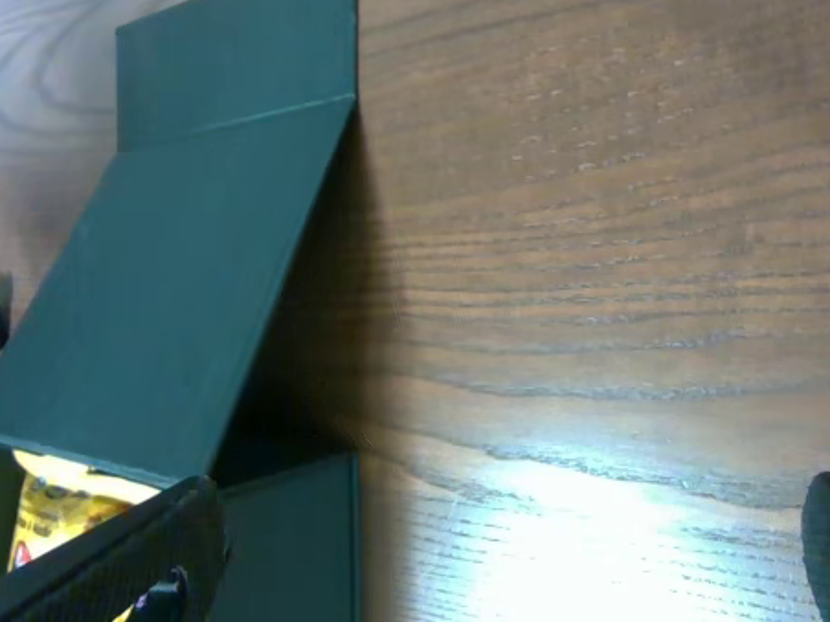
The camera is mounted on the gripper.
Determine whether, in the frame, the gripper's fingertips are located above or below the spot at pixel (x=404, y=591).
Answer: Above.
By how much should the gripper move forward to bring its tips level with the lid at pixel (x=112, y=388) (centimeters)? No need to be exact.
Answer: 15
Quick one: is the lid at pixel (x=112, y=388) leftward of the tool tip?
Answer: Yes.
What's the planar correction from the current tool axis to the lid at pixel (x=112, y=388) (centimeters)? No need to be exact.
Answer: left by 17 and down by 7
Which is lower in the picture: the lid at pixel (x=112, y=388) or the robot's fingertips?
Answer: The robot's fingertips.
